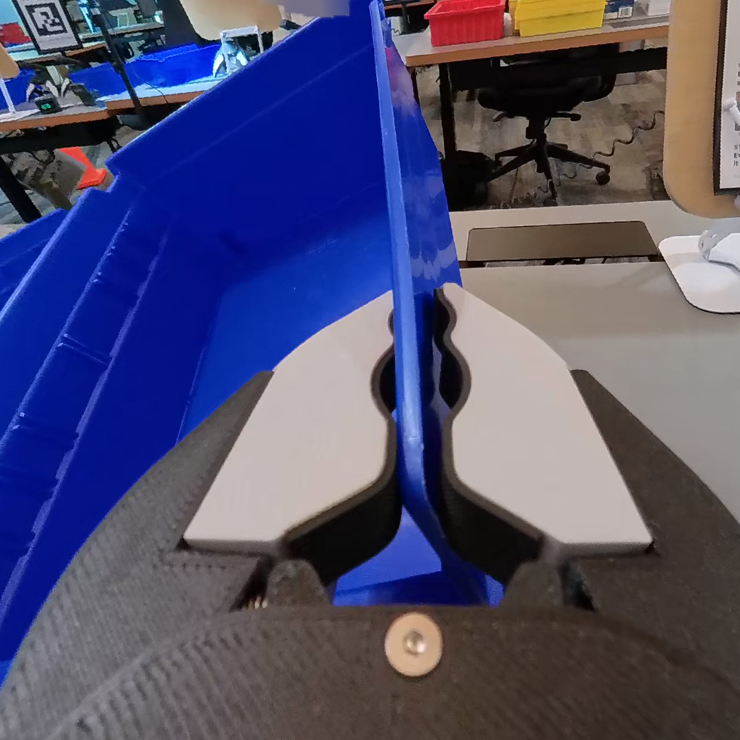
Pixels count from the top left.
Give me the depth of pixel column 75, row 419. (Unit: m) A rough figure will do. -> 0.25 m
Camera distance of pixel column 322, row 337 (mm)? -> 106 mm
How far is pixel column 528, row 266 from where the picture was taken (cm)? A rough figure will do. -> 61 cm
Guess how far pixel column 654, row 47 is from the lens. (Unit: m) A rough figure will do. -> 1.43 m
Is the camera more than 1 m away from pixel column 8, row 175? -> Yep
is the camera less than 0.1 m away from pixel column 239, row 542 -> Yep
